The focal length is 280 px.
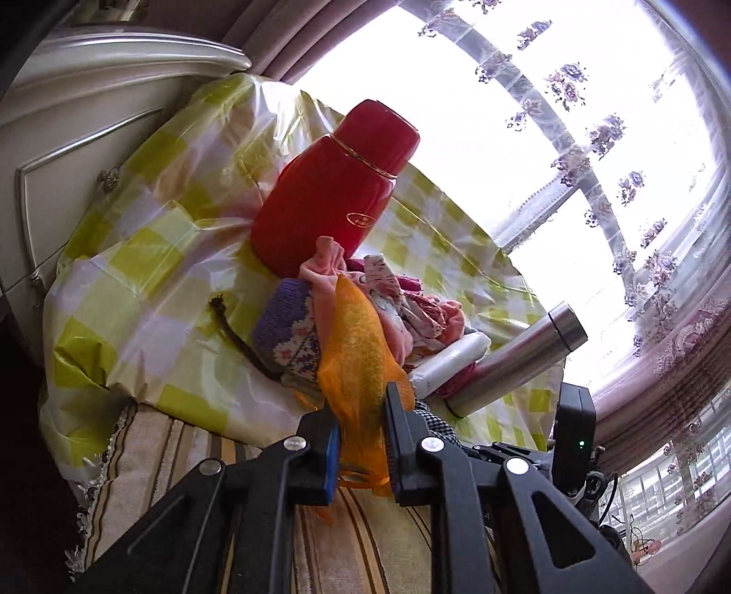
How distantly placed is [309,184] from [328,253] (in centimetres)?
8.8

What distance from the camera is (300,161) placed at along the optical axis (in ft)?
0.92

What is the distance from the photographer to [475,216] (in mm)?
762

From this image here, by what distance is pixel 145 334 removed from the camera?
17.9 centimetres

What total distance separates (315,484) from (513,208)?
2.892 ft

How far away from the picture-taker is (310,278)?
244 mm

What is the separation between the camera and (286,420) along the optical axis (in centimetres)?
22.7

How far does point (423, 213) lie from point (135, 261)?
607 millimetres

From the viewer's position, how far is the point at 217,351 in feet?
0.73

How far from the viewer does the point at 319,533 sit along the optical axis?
0.439 ft

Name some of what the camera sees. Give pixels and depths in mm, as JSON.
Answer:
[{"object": "tabletop", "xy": [151, 256], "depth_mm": 193}]

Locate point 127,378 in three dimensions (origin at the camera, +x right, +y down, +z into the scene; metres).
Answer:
(-0.178, 0.050, 0.152)

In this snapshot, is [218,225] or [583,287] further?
[583,287]

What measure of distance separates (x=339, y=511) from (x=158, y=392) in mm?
160

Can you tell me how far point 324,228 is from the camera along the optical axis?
0.989 ft

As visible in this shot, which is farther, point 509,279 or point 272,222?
point 509,279

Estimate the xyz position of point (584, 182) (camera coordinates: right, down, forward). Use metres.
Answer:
(0.740, -0.430, 0.641)

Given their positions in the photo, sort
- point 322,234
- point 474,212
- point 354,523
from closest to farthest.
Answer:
1. point 354,523
2. point 322,234
3. point 474,212
